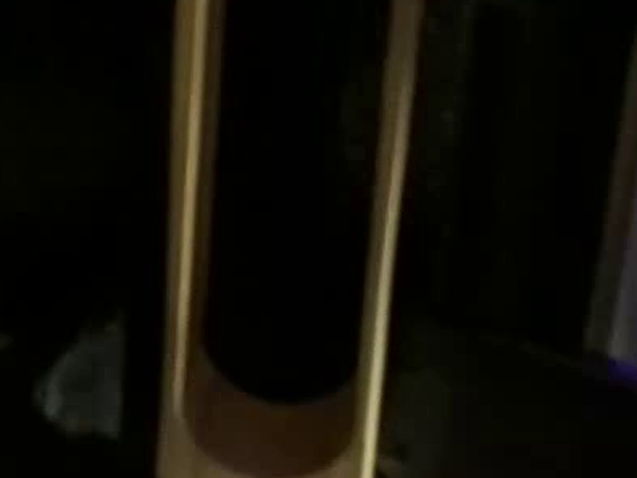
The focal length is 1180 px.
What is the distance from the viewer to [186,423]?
0.145m

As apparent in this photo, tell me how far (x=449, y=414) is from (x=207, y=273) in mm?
35

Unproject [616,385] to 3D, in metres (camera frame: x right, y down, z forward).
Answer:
(0.030, 0.015, 0.133)

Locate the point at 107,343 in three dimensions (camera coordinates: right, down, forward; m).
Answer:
(-0.028, 0.014, 0.155)

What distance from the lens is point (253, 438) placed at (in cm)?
14.6

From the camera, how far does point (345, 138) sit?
0.139m

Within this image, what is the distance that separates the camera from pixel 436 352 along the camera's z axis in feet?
0.496

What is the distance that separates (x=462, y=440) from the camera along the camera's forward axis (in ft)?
0.497

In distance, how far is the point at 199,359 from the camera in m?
0.145

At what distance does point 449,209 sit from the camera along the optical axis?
0.157 m

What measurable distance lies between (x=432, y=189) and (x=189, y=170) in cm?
3.2

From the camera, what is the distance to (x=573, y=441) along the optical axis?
0.138 m

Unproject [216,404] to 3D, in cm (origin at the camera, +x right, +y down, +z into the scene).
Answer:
(-1.3, 2.0, 14.6)

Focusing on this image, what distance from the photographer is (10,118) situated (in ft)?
0.483
